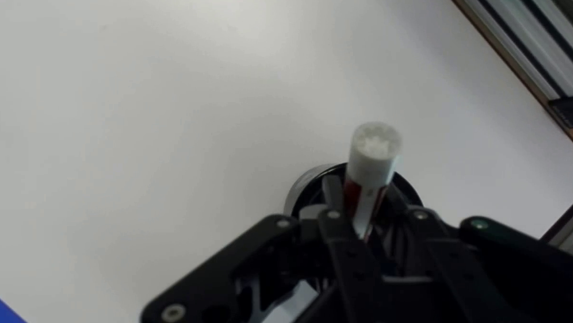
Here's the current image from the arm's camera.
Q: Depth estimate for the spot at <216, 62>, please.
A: 326 mm
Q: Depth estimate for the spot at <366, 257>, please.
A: 96 mm
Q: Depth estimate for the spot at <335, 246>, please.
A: 101 mm
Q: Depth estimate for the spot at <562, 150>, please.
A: 359 mm
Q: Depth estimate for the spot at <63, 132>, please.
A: 314 mm
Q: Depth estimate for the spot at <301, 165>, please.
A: 333 mm
